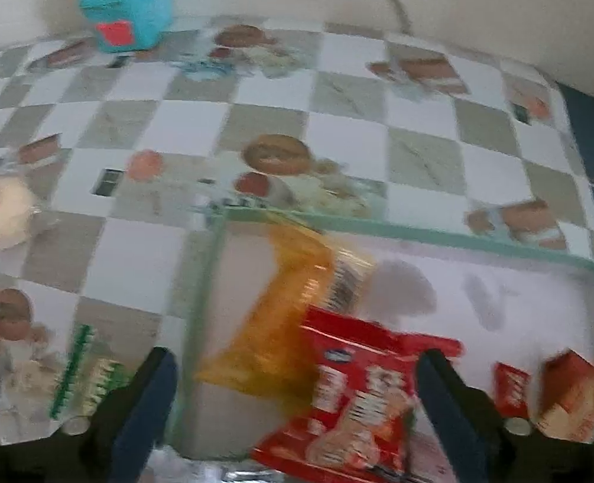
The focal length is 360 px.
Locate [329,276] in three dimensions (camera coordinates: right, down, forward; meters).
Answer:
(0.016, 0.017, 0.180)

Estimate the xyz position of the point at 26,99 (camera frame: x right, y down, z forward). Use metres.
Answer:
(-0.310, -0.168, 0.310)

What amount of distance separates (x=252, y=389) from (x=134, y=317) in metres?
0.10

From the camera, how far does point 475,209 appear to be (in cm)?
25.5

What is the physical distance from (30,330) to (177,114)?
0.692 ft

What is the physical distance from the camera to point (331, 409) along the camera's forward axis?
0.422ft

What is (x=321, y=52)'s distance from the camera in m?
0.33

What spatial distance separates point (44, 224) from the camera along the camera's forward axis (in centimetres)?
23.6

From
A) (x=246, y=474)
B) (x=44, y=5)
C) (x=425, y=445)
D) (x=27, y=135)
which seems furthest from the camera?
(x=44, y=5)

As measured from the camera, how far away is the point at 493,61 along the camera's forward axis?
0.34 metres

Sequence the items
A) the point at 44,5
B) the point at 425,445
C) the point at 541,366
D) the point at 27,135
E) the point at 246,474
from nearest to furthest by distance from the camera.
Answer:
the point at 246,474 < the point at 425,445 < the point at 541,366 < the point at 27,135 < the point at 44,5

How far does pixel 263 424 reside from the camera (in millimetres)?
187

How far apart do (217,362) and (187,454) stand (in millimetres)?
73

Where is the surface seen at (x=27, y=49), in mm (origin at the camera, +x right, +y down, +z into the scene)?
(-380, -279, 355)

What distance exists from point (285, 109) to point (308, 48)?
0.314ft

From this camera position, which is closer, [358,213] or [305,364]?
[305,364]

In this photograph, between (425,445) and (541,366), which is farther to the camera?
(541,366)

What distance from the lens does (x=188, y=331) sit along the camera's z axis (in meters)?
0.20

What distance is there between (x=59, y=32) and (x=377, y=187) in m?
0.48

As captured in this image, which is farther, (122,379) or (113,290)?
(113,290)

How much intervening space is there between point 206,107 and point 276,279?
0.596ft

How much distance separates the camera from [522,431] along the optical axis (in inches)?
2.56

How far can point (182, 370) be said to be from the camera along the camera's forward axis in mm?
199
